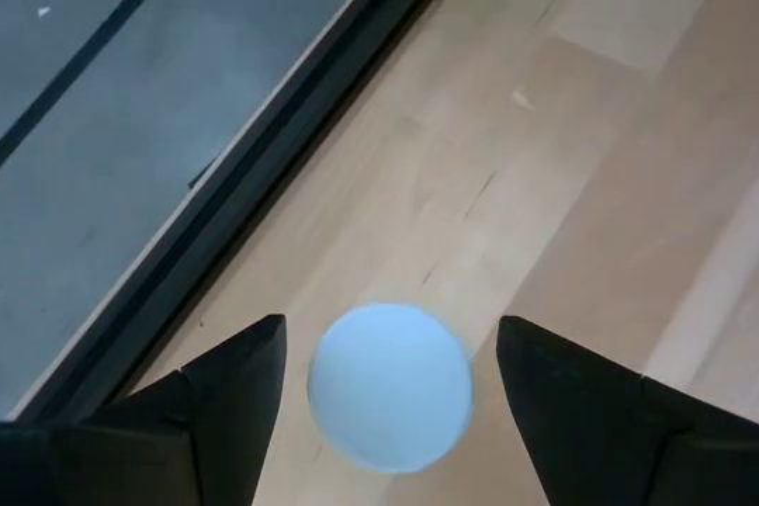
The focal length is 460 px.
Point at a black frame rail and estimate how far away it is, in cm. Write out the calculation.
Location: (94, 377)
Endpoints: (198, 190), (250, 231)
Apparent size = √((250 - 198)² + (231 - 190)²) = 66 px
Physical size ≈ 2.5 cm
Distance = focal length × physical size / apparent size = 460 × 2.5 / 66 = 17.4 cm
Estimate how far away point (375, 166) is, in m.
0.185
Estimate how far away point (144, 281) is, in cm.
16.5
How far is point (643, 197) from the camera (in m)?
0.165
